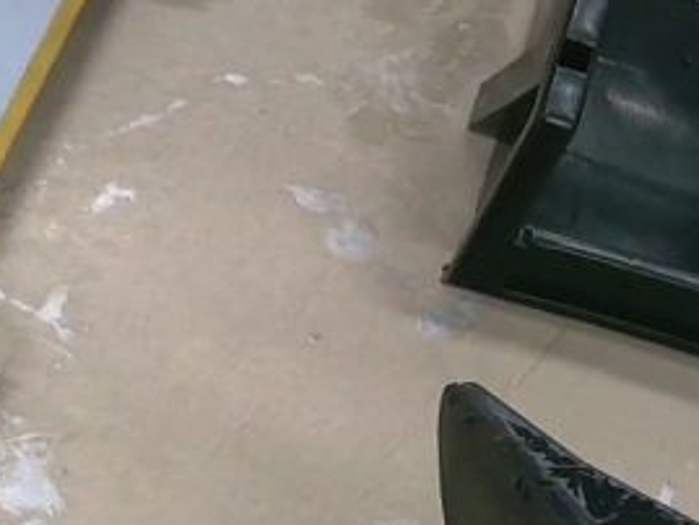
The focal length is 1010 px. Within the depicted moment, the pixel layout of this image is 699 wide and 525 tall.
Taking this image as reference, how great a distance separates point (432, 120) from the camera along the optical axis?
1.027 ft

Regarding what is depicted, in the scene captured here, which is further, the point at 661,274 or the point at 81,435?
the point at 81,435

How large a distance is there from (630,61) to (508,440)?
0.226 metres

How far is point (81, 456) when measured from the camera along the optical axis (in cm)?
29.6

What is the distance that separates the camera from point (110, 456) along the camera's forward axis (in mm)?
297

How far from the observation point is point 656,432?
0.320 metres

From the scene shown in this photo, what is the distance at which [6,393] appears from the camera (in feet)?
0.963

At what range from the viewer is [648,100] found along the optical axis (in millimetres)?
318

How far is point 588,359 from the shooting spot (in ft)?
1.041

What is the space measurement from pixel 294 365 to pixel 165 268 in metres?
0.049

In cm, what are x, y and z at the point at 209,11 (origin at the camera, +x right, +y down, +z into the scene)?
(-4.3, -7.7, 30.4)

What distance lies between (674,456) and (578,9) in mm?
152

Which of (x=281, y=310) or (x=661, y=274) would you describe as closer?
(x=661, y=274)

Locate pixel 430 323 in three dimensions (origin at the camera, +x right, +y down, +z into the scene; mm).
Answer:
(24, 18, 311)

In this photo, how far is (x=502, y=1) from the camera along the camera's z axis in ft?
1.040

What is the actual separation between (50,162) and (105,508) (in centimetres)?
10.4

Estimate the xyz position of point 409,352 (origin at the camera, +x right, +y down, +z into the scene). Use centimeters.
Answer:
(1.8, 2.7, 31.0)

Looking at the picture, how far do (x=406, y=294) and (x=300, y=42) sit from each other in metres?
0.083

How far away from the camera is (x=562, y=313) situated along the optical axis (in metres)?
0.287

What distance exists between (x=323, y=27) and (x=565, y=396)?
0.443 feet
